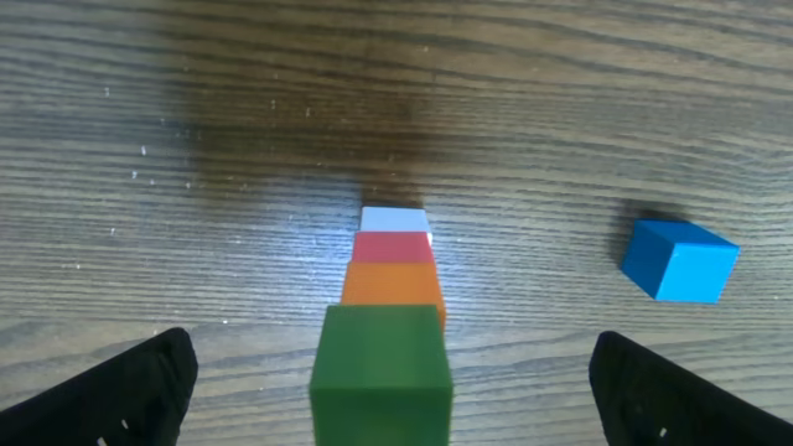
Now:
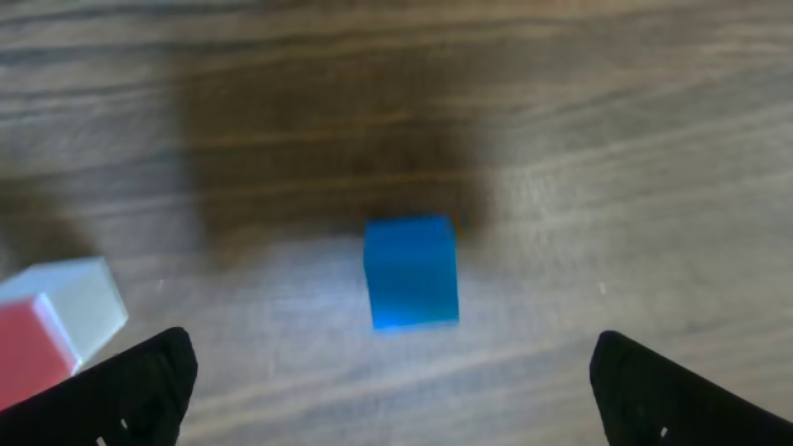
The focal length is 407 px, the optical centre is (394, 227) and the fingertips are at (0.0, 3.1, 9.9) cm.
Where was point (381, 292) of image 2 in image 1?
[677, 271]
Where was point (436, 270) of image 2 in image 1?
[715, 264]
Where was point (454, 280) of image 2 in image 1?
[724, 274]
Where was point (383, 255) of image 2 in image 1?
[682, 245]
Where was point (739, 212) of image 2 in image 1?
out of view
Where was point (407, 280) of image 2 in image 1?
[698, 265]
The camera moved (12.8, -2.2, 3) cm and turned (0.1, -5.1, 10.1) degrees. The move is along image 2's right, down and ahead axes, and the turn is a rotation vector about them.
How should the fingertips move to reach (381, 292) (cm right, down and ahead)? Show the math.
Match in image 1: (677, 271)
Lens distortion: small
Without the rotation = (677, 271) rotated by (-0.1, 5.1, -10.1) degrees = (738, 218)
Parallax in x = 738 - 381 = 357 px
Pixels from centre = 738 - 394 = 344 px
Depth = (focal length * move right - pixels from centre * move ahead) / parallax = (407 * 12.8 - 344 * 3) / 357 = (5209.6 - 1032) / 357 = 4177.6 / 357 = 11.7 cm
Right of the camera = (x - centre x) * depth / focal length = (381 - 394) * 11.7 / 407 = -0.4 cm
Down from the camera = (y - centre y) * depth / focal length = (292 - 227) * 11.7 / 407 = 1.9 cm
From the fingertips = (right, down, depth) - fingertips = (-0.4, 1.9, 11.7) - (0.0, 3.1, 9.9) = (-0.4, -1.2, 1.8) cm
Between the fingers? no
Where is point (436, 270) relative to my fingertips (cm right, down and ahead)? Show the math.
Match in image 1: (715, 264)
Lens distortion: small
Without the rotation = (715, 264) rotated by (-0.1, 5.1, -10.1) degrees = (780, 203)
Parallax in x = 780 - 436 = 344 px
Pixels from centre = 780 - 394 = 386 px
Depth = (focal length * move right - pixels from centre * move ahead) / parallax = (407 * 12.8 - 386 * 3) / 344 = (5209.6 - 1158) / 344 = 4051.6 / 344 = 11.8 cm
Right of the camera = (x - centre x) * depth / focal length = (436 - 394) * 11.8 / 407 = 1.2 cm
Down from the camera = (y - centre y) * depth / focal length = (270 - 227) * 11.8 / 407 = 1.2 cm
From the fingertips = (right, down, depth) - fingertips = (1.2, 1.2, 11.8) - (0.0, 3.1, 9.9) = (1.2, -1.9, 1.9) cm
Between the fingers? no
